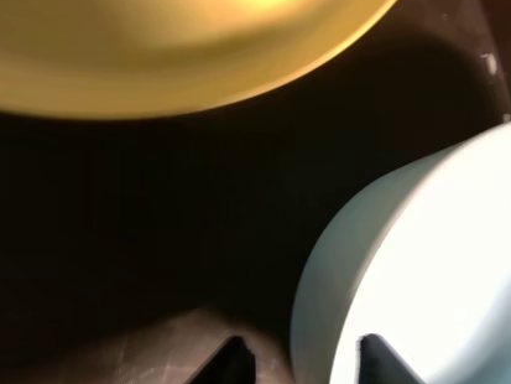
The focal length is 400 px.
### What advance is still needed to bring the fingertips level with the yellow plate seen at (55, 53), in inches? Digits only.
1.1

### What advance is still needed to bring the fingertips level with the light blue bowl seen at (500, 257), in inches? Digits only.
1.9

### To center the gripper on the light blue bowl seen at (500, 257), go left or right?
right

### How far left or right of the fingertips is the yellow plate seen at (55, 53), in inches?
left 2.2

